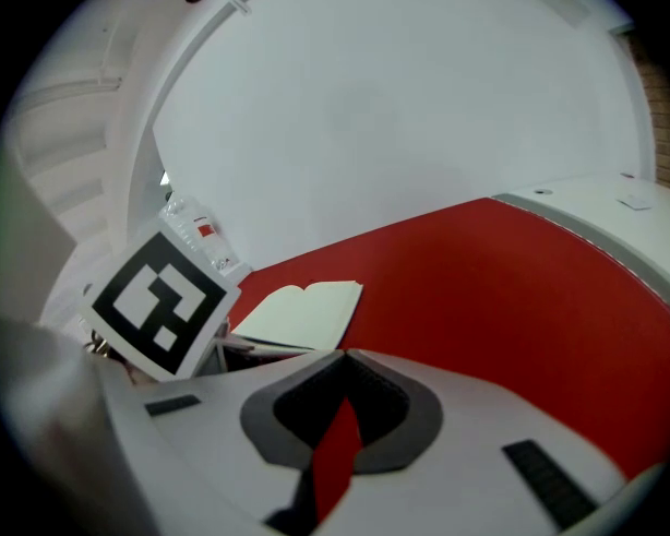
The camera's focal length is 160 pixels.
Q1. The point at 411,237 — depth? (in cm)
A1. About 40.2 cm

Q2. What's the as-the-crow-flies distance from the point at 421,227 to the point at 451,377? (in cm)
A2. About 44.7 cm

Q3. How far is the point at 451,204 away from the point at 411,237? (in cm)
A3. About 23.7 cm

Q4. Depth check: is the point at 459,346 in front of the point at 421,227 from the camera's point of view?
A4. Yes

